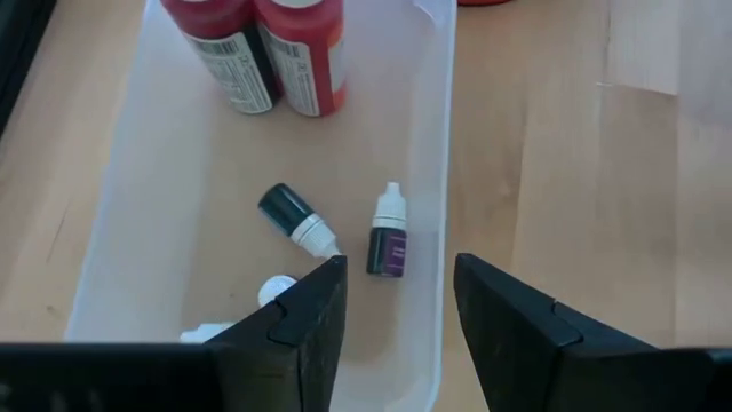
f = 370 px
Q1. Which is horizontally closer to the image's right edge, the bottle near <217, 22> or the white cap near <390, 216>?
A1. the white cap

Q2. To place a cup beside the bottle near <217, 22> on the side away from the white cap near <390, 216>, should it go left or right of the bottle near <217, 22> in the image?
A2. left

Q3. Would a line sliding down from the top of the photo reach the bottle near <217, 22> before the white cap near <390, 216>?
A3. yes

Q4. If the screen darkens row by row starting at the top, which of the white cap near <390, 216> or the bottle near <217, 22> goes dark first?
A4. the bottle

